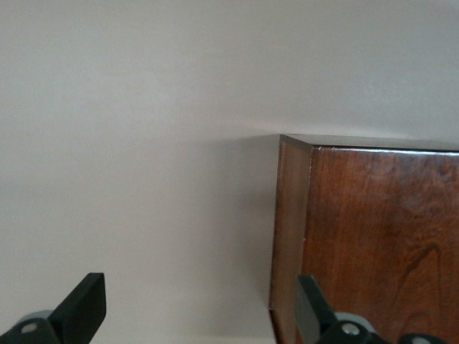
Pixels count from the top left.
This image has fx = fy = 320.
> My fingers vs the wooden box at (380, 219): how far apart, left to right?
Right 7.9 inches
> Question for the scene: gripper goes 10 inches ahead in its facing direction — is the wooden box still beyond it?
No
